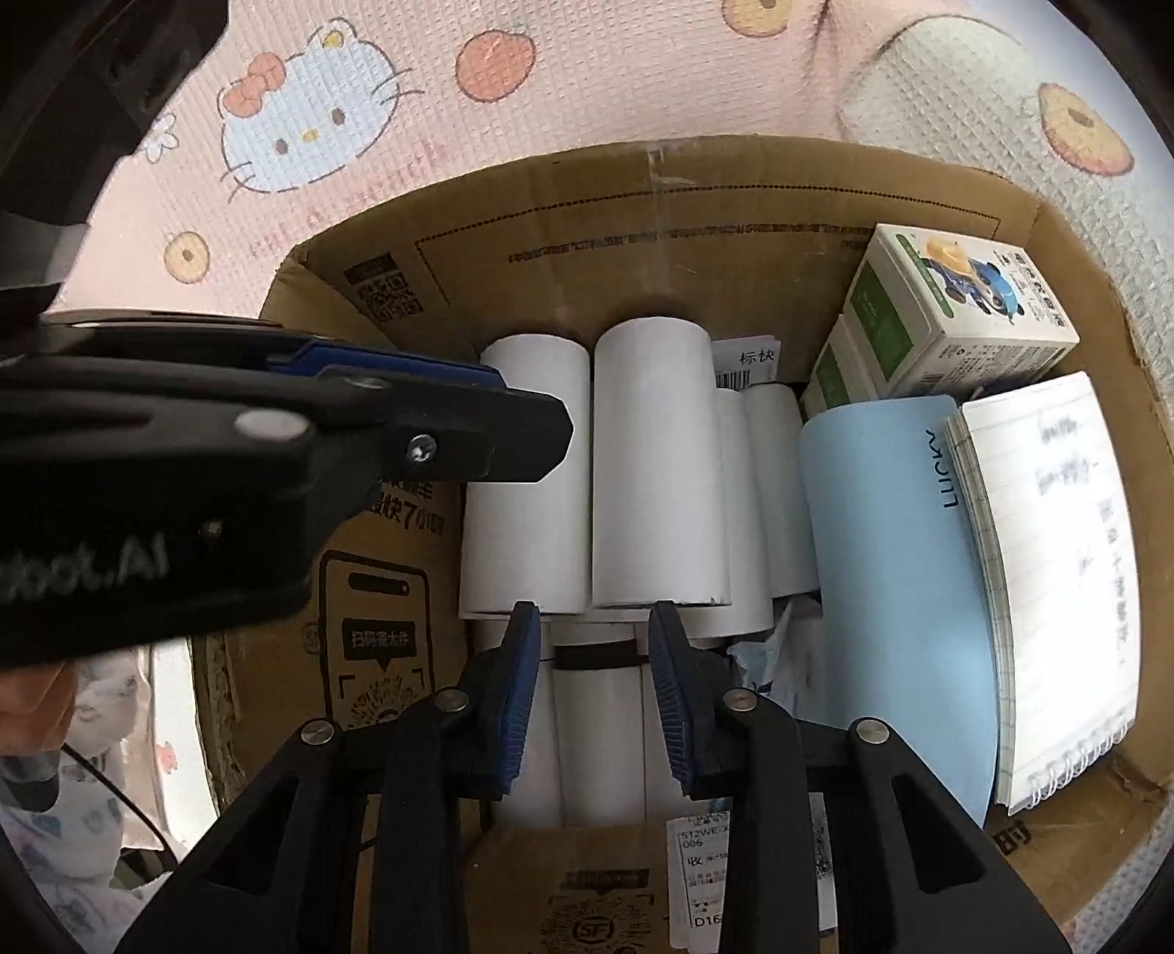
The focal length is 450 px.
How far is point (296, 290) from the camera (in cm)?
12.8
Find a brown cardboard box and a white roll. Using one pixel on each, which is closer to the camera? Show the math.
Brown cardboard box: at (731, 233), depth ≈ 13.0 cm
White roll: at (658, 541), depth ≈ 15.5 cm
Compare the depths: 13.0 < 15.5
Answer: brown cardboard box
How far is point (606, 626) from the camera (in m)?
0.221
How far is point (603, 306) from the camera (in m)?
0.168
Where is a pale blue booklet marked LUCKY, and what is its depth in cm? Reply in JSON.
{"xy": [907, 621], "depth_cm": 10.8}
